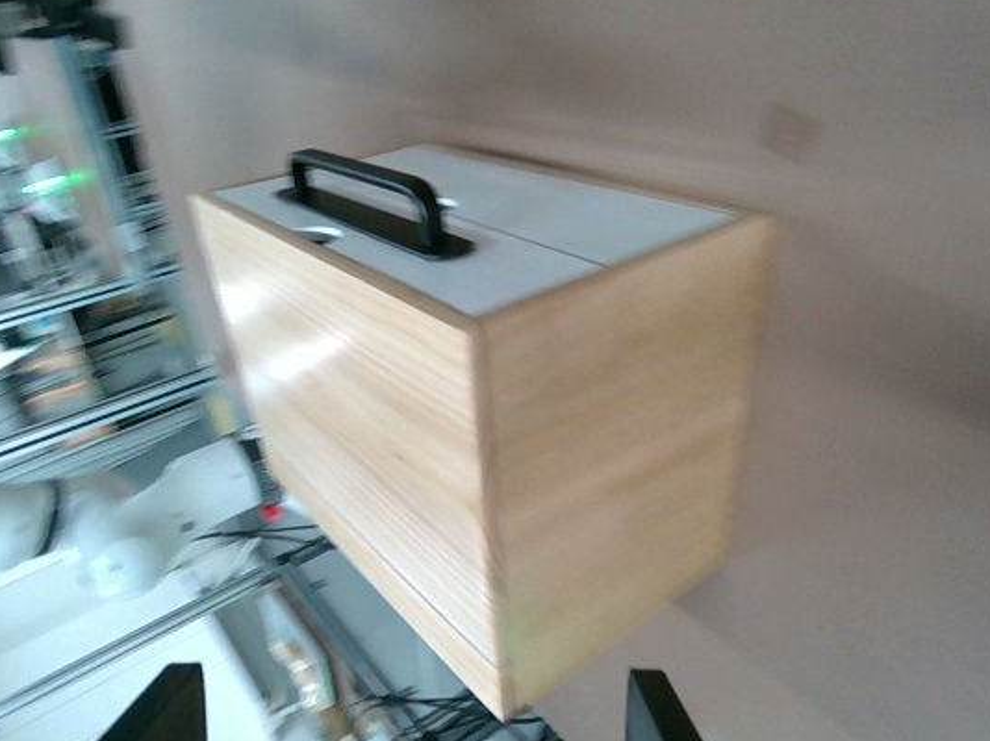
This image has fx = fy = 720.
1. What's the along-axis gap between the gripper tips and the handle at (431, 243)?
roughly 7.7in
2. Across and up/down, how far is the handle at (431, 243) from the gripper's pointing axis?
left: 0.2in, up: 4.9in
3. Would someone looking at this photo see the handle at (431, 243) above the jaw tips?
yes
